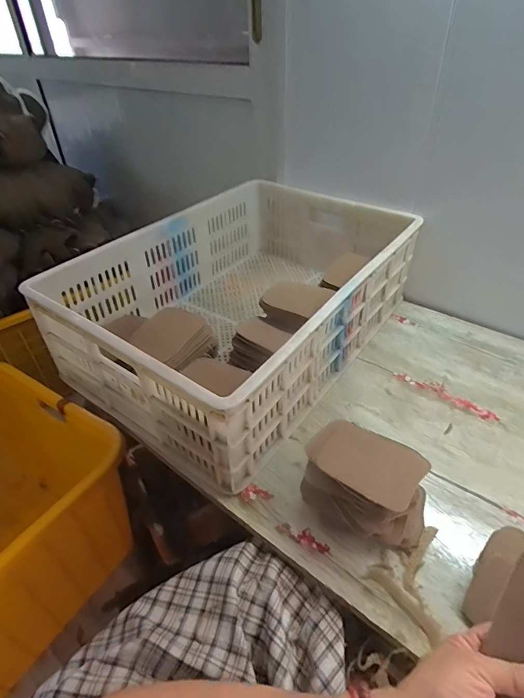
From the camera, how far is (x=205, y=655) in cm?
42.9

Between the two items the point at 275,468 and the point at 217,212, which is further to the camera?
the point at 217,212

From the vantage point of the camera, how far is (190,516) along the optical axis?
0.950 metres

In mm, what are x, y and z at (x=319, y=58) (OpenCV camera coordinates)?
(122, -620, 882)

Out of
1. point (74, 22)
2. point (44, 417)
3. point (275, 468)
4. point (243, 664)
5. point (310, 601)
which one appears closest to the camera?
point (243, 664)

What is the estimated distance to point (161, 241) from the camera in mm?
831

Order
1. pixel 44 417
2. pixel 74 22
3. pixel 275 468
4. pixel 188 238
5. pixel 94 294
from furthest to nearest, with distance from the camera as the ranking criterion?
pixel 74 22, pixel 44 417, pixel 188 238, pixel 94 294, pixel 275 468

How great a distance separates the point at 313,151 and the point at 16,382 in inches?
38.42

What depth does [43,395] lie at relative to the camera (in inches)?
45.26

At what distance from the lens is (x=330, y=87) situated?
0.921 m

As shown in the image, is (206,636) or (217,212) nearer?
(206,636)

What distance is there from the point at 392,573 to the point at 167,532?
2.028 ft

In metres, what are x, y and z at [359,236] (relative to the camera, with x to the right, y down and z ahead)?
(0.213, -0.245, 0.902)

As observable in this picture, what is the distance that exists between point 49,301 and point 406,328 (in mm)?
659

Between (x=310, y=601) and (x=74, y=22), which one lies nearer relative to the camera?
(x=310, y=601)

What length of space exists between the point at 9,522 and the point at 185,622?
1.003m

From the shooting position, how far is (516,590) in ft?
1.113

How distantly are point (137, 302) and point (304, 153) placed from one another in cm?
54.9

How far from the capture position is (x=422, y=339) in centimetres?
82.7

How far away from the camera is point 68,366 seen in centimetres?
70.0

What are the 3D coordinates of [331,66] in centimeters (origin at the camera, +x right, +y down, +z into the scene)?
(15.0, -61.2, 89.5)

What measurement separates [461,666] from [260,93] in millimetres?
1025

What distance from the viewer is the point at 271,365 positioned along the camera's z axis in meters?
0.482
